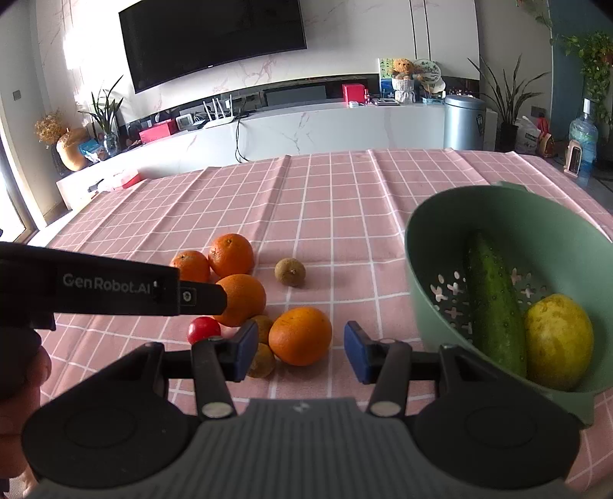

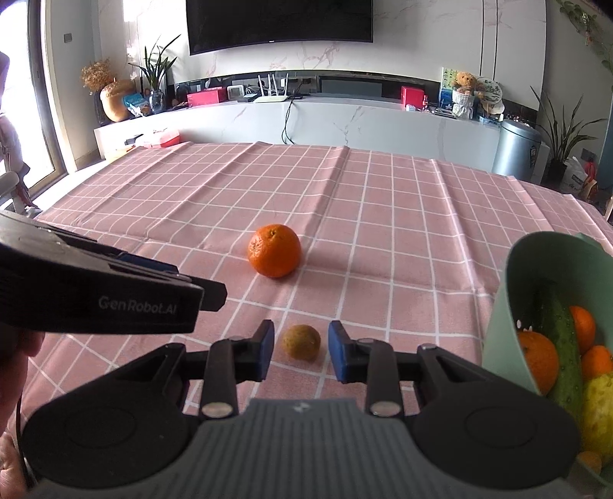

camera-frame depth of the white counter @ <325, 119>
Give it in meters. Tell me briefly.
About 1.512 m from the camera.
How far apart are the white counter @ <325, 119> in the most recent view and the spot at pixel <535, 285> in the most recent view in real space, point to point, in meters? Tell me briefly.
I'd say 1.572 m.
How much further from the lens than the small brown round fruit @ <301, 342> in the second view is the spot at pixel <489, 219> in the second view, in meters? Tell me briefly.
Around 0.147 m deeper.
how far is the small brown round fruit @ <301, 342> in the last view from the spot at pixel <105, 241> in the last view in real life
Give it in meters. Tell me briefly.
Close to 0.289 m.
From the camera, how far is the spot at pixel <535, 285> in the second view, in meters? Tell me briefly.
Its depth is about 0.170 m.
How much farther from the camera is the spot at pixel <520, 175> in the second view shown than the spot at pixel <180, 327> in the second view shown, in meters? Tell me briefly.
By about 1.050 m.
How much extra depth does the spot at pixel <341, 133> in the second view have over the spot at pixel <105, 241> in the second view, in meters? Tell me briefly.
I'd say 1.241 m.
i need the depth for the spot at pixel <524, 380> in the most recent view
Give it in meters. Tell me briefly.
Roughly 0.084 m from the viewpoint.
